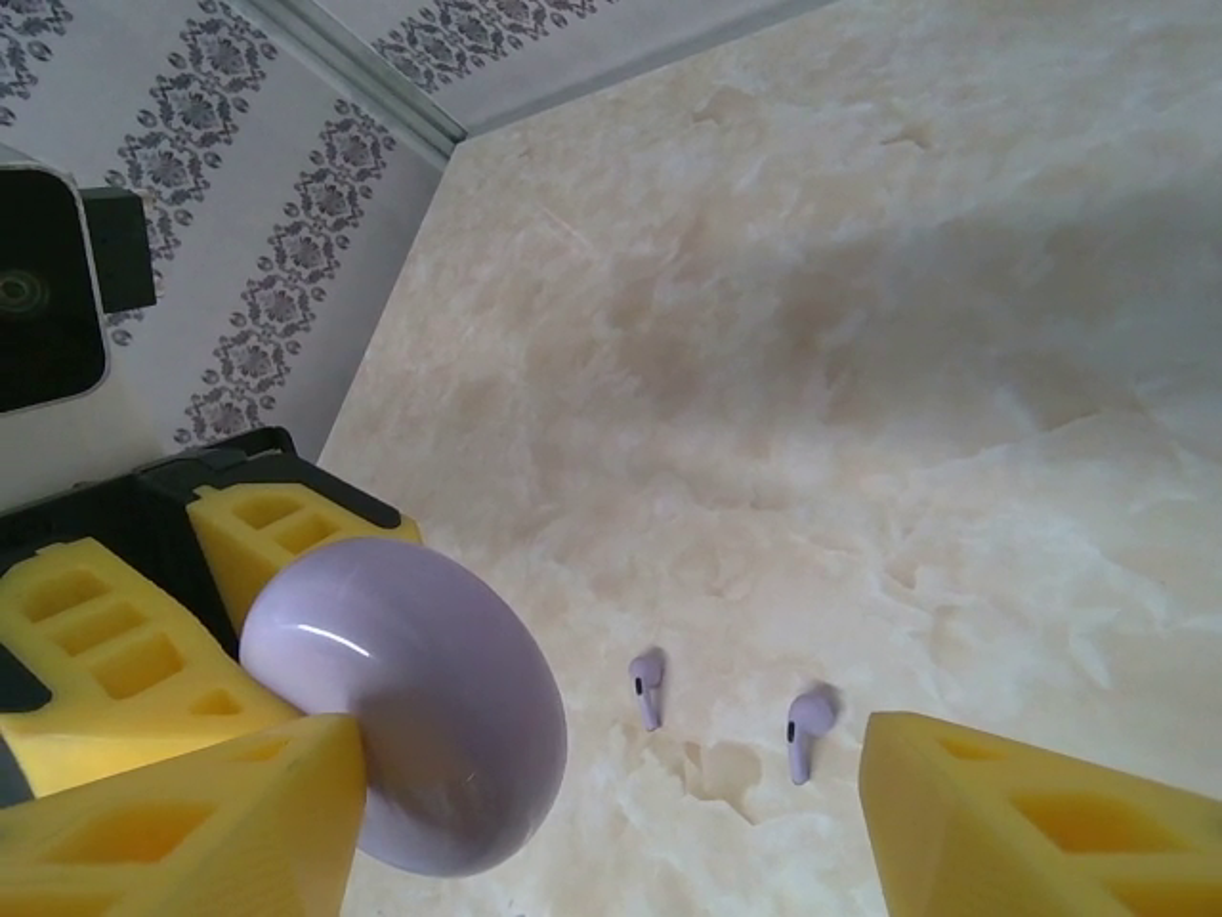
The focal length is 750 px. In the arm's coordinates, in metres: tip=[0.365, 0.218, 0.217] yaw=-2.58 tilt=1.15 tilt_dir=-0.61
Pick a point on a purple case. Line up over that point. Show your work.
Purple case: pixel (411, 707)
Spot straight below the gripper: (1062, 847)
Error right in the image ≈ -0.013 m
Error up in the image ≈ 0.004 m
Image right, in the arm's axes = (cos(yaw), sin(yaw)) = (cos(-2.58), sin(-2.58)) = (-0.846, -0.533)
Image up, in the arm's axes = (-sin(yaw), cos(yaw)) = (0.533, -0.846)
Move = error right × image right + error up × image up = -0.013 × (-0.846, -0.533) + 0.004 × (0.533, -0.846) = (0.013, 0.004) m
Goal = tip + move = (0.365, 0.218) + (0.013, 0.004) = (0.378, 0.222) m
Length of the move = √(0.013² + 0.004²) = 0.014 m
Lined up before the move (within 0.02 m)? 0.014 < 0.02, so yes
